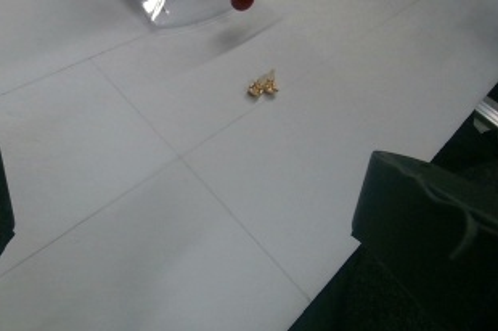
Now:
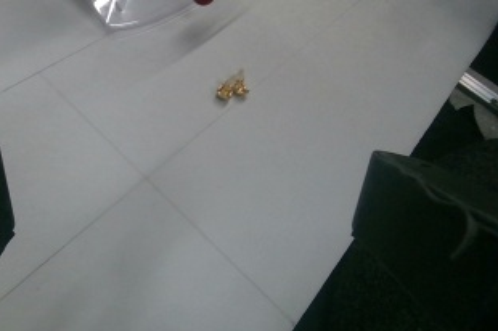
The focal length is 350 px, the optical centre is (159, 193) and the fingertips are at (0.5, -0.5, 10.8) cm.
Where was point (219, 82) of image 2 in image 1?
[251, 80]
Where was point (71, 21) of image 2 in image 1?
[120, 18]
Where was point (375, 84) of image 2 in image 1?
[398, 95]
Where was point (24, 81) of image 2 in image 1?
[76, 64]
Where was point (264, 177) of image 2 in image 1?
[288, 168]
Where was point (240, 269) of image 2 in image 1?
[266, 250]
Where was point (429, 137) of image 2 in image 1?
[452, 153]
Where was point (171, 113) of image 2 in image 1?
[205, 103]
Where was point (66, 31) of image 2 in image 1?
[115, 26]
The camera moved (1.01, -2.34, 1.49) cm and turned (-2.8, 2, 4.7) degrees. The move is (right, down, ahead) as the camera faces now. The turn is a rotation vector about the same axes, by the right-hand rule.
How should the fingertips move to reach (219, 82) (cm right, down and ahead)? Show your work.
Same point in image 1: (251, 80)
Lens distortion: small
Corrected for the turn = (251, 80) rotated by (2.8, -2, -4.7) degrees = (229, 55)
Shift in y = 55 - 82 = -27 px
Pixels from centre = 55 - 193 = -138 px
Depth = (focal length * move down - pixels from centre * move ahead) / shift = (350 * (-2.34) - (-138) * 1.49) / (-27) = (-819 - (-205.62)) / (-27) = -613.38 / (-27) = 22.7 cm
Right of the camera = (x - centre x) * depth / focal length = (219 - 159) * 22.7 / 350 = 3.9 cm
Down from the camera = (y - centre y) * depth / focal length = (82 - 193) * 22.7 / 350 = -7.2 cm
Offset = (right, down, depth) - fingertips = (3.9, -7.2, 22.7) - (0.5, -0.5, 10.8) = (3.4, -6.7, 11.9) cm
Between the fingers? no
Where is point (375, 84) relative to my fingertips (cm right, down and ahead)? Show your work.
Same point in image 1: (398, 95)
Lens distortion: small
Corrected for the turn = (398, 95) rotated by (2.8, -2, -4.7) degrees = (375, 60)
Shift in y = 60 - 84 = -24 px
Pixels from centre = 60 - 193 = -133 px
Depth = (focal length * move down - pixels from centre * move ahead) / shift = (350 * (-2.34) - (-133) * 1.49) / (-24) = (-819 - (-198.17)) / (-24) = -620.83 / (-24) = 25.9 cm
Right of the camera ~ 16.2 cm
Down from the camera ~ -8.1 cm
Offset = (right, down, depth) - fingertips = (16.2, -8.1, 25.9) - (0.5, -0.5, 10.8) = (15.7, -7.6, 15.1) cm
Between the fingers? no
